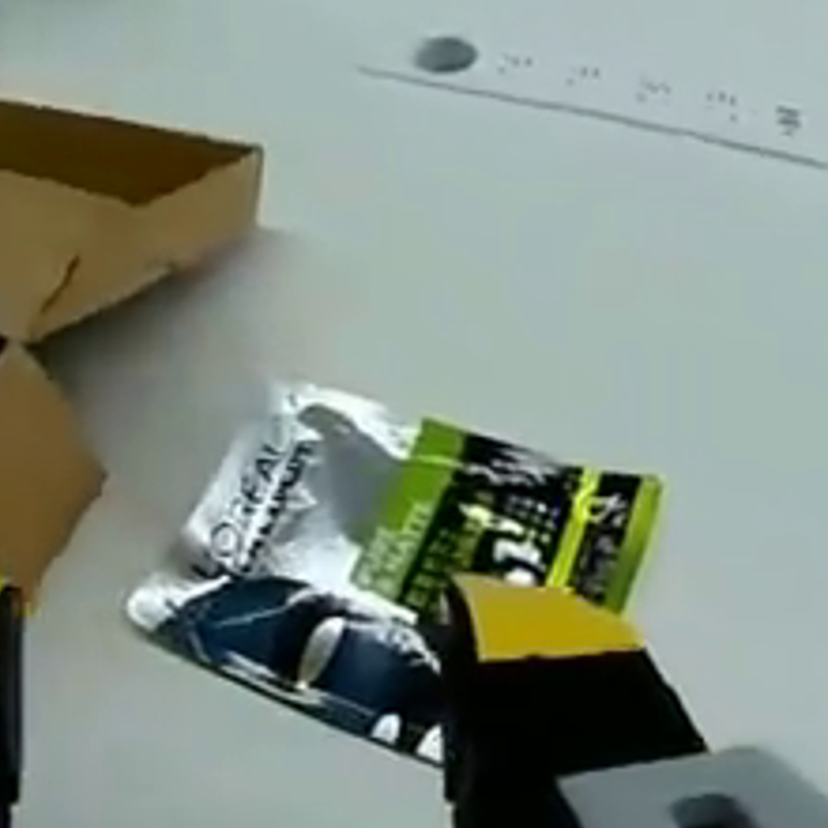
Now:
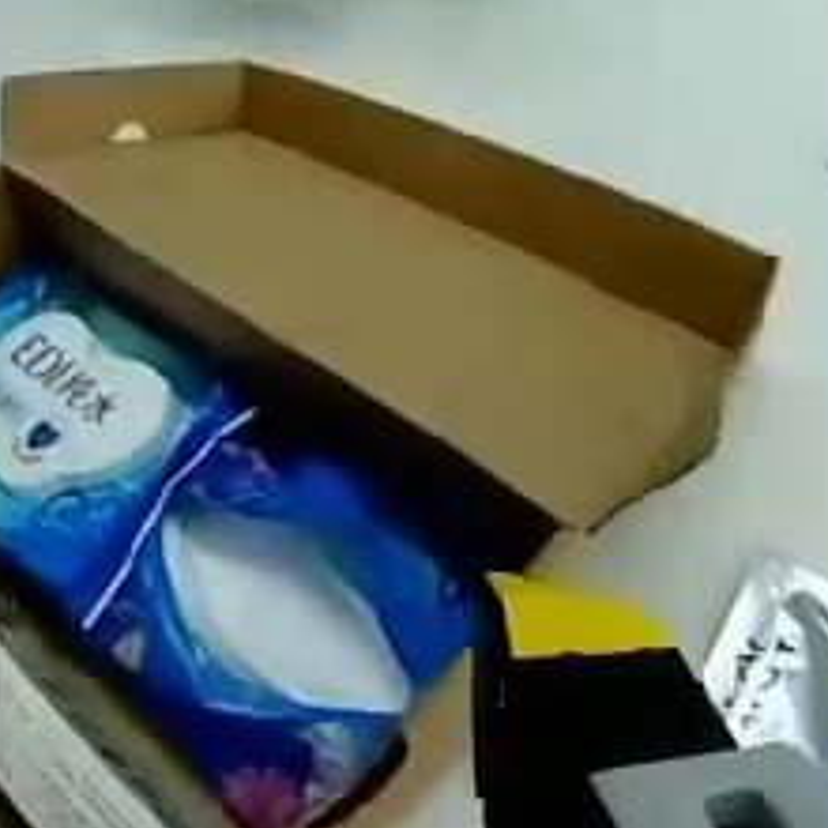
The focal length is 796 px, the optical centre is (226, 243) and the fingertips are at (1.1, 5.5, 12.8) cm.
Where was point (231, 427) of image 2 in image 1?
out of view
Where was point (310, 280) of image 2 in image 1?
out of view
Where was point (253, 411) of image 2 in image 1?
out of view
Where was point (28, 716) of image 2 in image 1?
out of view
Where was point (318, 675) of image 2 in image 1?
out of view
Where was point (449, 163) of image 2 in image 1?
[0, 128]
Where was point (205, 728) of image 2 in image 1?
out of view
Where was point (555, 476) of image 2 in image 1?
[12, 313]
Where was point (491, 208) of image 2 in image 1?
[26, 155]
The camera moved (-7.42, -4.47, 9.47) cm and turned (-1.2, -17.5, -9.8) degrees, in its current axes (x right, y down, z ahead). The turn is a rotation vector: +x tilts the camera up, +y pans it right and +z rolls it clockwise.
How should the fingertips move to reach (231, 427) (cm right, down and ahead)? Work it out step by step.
Same point in image 1: out of view, so can't triangulate
Estimated depth: about 25.5 cm
Right of the camera = (x - centre x) * depth / focal length = (231 - 226) * 25.5 / 796 = 0.2 cm
Down from the camera = (y - centre y) * depth / focal length = (427 - 243) * 25.5 / 796 = 5.9 cm
Offset = (right, down, depth) - fingertips = (0.2, 5.9, 25.5) - (1.1, 5.5, 12.8) = (-0.9, 0.4, 12.7) cm
Between the fingers? no
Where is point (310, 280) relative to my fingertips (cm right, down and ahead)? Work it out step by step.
Same point in image 1: out of view, so can't triangulate
Estimated depth: about 27.3 cm
Right of the camera = (x - centre x) * depth / focal length = (310 - 226) * 27.3 / 796 = 2.9 cm
Down from the camera = (y - centre y) * depth / focal length = (280 - 243) * 27.3 / 796 = 1.3 cm
Offset = (right, down, depth) - fingertips = (2.9, 1.3, 27.3) - (1.1, 5.5, 12.8) = (1.8, -4.2, 14.5) cm
Between the fingers? no
